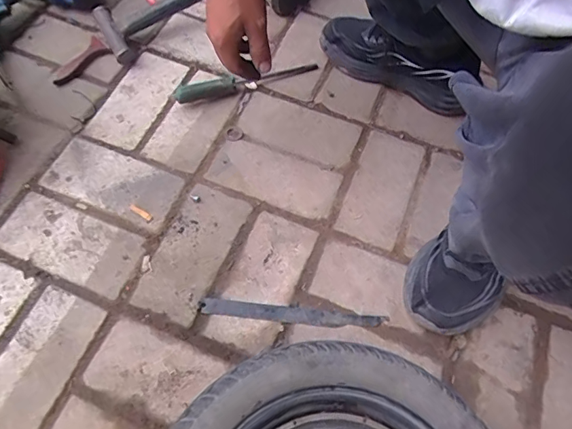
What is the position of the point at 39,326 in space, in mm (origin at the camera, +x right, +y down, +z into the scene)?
(-291, 132, 529)

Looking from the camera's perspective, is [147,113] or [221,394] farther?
[147,113]

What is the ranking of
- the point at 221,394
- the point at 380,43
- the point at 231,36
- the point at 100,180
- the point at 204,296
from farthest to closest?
the point at 380,43 → the point at 100,180 → the point at 204,296 → the point at 231,36 → the point at 221,394

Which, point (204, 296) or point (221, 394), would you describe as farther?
point (204, 296)

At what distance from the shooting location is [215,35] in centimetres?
49.3

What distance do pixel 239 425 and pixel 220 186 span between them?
0.324 m

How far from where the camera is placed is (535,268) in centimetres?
21.7

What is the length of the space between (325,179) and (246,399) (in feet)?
1.101

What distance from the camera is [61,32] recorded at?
708mm

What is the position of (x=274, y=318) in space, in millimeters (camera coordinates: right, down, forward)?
(-14, 128, 552)

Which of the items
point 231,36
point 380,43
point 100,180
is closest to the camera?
point 231,36

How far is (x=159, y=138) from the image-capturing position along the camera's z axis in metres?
0.662

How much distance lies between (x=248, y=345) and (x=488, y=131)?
38.3cm

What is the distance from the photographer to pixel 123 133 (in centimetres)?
65.8

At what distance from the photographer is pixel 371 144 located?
0.685 m

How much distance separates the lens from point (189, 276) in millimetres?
572

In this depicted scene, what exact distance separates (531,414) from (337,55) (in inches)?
22.47

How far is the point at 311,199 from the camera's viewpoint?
2.083ft

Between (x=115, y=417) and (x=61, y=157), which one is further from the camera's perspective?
(x=61, y=157)

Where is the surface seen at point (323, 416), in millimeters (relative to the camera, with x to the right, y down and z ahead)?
(36, 198, 440)

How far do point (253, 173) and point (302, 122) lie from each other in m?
0.123

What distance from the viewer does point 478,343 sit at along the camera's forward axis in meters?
0.552

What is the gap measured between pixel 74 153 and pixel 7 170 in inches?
3.34
